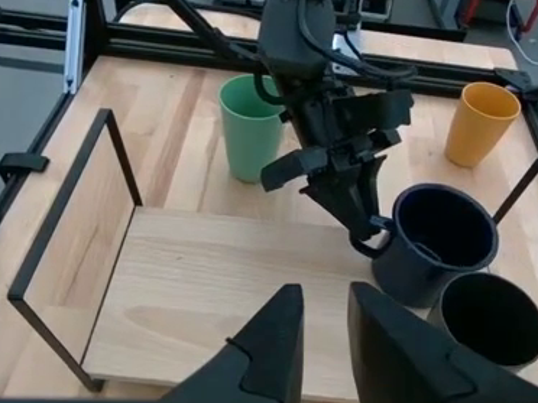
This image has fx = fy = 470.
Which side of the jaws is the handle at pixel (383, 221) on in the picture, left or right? Right
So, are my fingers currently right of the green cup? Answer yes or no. Yes
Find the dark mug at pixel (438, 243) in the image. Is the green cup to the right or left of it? Left
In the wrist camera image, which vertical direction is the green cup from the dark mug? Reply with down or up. Up
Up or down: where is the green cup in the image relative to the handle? Up
